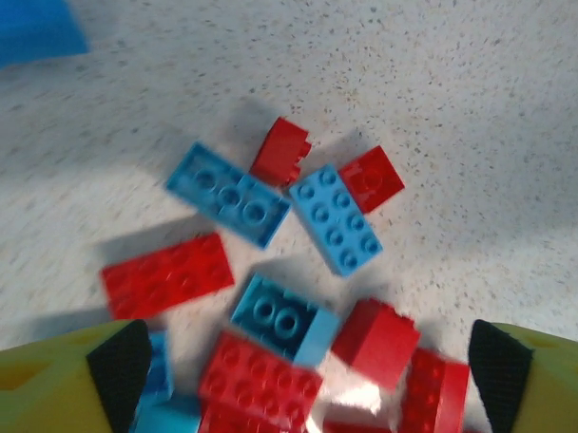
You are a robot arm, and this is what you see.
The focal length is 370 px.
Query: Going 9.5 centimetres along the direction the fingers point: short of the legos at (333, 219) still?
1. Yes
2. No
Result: 1. Yes
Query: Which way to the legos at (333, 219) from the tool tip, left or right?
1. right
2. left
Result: 1. right
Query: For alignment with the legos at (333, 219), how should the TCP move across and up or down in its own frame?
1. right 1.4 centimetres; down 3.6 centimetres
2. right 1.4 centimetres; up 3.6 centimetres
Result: 1. right 1.4 centimetres; down 3.6 centimetres
